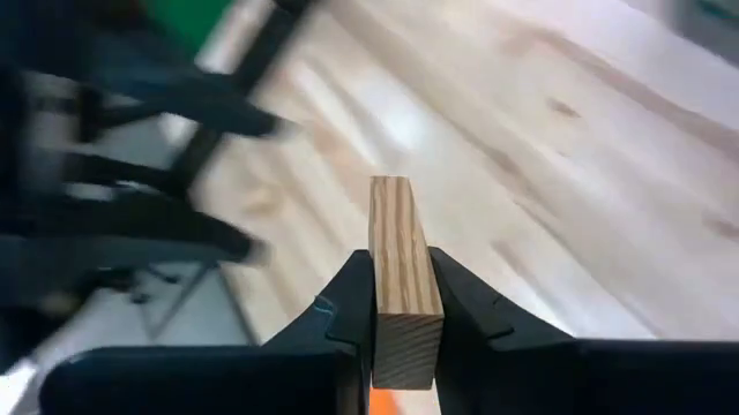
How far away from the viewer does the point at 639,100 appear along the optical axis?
0.963ft

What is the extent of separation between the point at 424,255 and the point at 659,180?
279 millimetres

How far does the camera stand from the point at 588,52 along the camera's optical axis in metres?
0.320

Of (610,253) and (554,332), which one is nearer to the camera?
(554,332)

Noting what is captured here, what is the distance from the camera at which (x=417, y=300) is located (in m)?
0.078

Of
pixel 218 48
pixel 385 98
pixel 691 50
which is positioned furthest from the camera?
pixel 218 48

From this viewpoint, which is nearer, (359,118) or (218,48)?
(359,118)

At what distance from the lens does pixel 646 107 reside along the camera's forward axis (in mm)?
290

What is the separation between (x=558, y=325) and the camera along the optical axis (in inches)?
12.00

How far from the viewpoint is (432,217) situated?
383mm

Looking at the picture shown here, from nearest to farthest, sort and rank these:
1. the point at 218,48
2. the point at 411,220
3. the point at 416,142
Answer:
the point at 411,220 < the point at 416,142 < the point at 218,48

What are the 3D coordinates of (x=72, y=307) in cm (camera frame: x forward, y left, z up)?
(16.7, 13.3, -4.6)

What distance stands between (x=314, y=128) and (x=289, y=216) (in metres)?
0.122

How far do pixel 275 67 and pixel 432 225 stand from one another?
0.360 meters

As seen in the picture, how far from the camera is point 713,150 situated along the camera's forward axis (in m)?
0.264

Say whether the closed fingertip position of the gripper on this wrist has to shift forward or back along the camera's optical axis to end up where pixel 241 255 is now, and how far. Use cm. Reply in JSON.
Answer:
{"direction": "forward", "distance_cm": 4.3}

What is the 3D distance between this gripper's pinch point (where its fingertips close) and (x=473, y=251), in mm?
261

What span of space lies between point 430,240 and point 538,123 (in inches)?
5.84

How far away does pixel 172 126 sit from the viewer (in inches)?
27.23

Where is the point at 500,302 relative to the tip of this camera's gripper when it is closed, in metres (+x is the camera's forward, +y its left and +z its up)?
(-0.037, -0.015, 0.000)

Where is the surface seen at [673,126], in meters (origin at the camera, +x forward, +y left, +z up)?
(0.279, -0.230, 0.060)

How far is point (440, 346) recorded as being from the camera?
8.1 centimetres

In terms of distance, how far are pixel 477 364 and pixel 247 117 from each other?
108 millimetres

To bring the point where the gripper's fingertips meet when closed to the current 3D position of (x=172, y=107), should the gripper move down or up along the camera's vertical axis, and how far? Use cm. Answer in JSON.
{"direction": "up", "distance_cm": 5.2}

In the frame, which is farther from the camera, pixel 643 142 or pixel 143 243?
pixel 643 142

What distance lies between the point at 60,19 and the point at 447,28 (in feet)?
1.214

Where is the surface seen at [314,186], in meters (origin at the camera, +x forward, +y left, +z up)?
(0.485, 0.069, 0.026)
